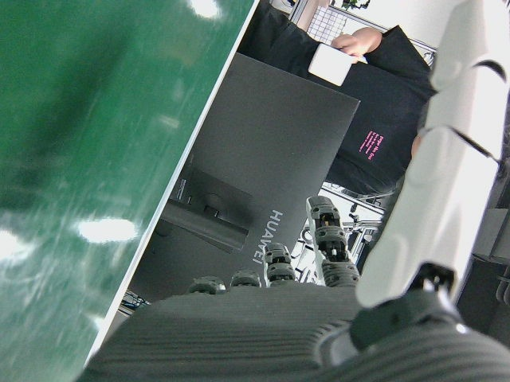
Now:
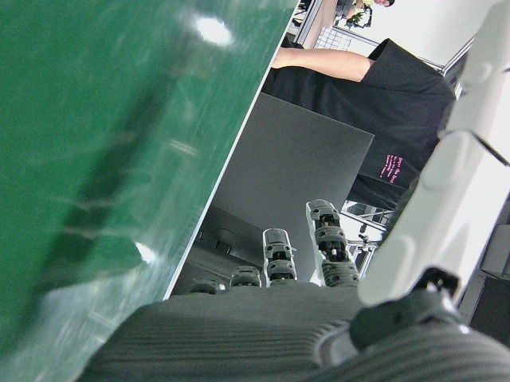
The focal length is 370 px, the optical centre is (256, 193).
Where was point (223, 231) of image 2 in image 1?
[211, 195]
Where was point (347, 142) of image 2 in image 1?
[332, 107]
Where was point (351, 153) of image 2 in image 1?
[336, 119]
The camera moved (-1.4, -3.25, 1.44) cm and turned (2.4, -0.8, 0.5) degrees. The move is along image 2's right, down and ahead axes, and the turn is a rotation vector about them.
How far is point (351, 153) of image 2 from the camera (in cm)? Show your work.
Match in image 1: (336, 119)
Lens distortion: small
Corrected for the turn = (336, 119) rotated by (-2.4, 0.8, -0.5) degrees = (340, 134)
Shift in y = 134 - 153 = -19 px
Pixels from centre = 134 - 193 = -59 px
Depth = (focal length × move down - pixels from centre × move ahead) / shift = (370 × (-3.25) - (-59) × 1.44) / (-19) = (-1202.5 - (-84.96)) / (-19) = -1117.54 / (-19) = 58.8 cm
